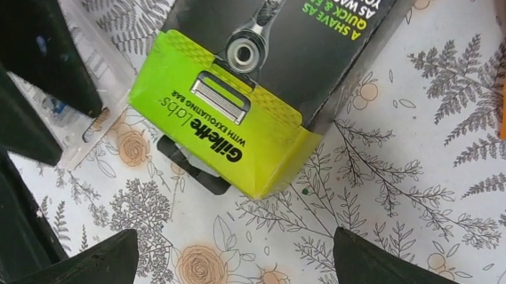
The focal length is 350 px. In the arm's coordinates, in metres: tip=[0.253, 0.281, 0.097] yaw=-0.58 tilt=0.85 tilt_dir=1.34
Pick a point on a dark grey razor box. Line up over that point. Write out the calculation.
Dark grey razor box: pixel (325, 40)
Where the gripper would land: (284, 211)
Offset right in the picture: about 0.033 m
Offset up in the picture: about 0.087 m
Picture right, in the arm's axes = (cos(yaw), sin(yaw)) = (cos(-0.58), sin(-0.58)) = (0.836, -0.548)
Picture up, in the arm's axes = (-sin(yaw), cos(yaw)) = (0.548, 0.836)
Move = offset right * picture right + offset up * picture up = 0.033 * (0.836, -0.548) + 0.087 * (0.548, 0.836) = (0.075, 0.055) m
Goal = tip + move = (0.253, 0.281) + (0.075, 0.055) = (0.328, 0.336) m
Length of the move = sqrt(0.075^2 + 0.055^2) = 0.093 m
Lined up before moving (within 0.02 m)? 0.093 >= 0.02, so no
